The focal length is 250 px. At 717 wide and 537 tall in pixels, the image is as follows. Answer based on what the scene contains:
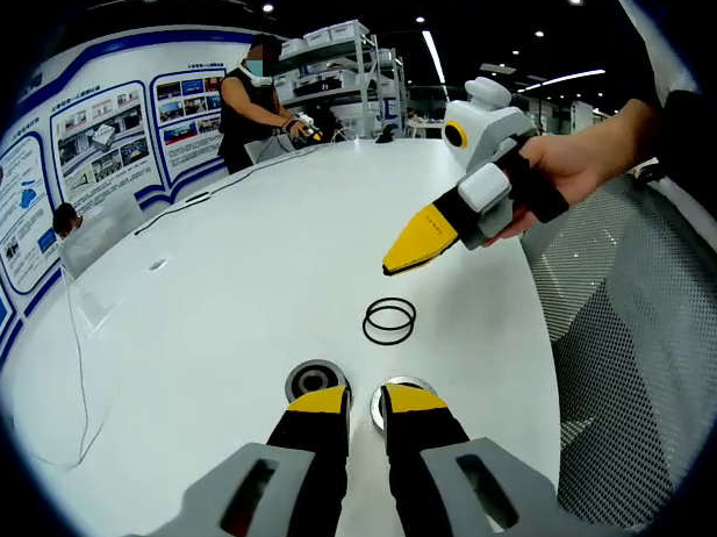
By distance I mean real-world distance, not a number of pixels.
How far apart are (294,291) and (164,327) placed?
17.9 centimetres

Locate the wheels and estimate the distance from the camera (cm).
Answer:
[317,379], 14.9 cm

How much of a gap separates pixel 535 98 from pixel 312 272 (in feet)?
24.77

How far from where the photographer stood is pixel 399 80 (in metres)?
2.79

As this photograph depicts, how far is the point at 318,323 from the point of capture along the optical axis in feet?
0.72

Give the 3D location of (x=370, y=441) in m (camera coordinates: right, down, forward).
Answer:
(0.007, 0.109, 0.128)

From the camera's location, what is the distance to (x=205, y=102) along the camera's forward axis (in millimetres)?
1688

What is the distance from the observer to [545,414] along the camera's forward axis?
0.370ft

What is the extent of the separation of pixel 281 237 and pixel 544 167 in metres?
0.36

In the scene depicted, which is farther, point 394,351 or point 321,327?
point 321,327

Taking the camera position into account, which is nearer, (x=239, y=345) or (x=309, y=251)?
(x=239, y=345)

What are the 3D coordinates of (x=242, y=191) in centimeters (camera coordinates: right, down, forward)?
(-37.8, -25.2, 71.1)

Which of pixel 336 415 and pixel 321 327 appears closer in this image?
pixel 336 415

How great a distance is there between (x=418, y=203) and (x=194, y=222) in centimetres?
55.2

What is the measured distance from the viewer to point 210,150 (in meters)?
1.98

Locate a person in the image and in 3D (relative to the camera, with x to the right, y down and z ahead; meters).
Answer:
(256, 92), at (-0.603, -1.035, 1.081)

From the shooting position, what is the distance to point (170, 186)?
1668mm

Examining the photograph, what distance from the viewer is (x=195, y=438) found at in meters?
0.12

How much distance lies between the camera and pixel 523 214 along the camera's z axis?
173 mm
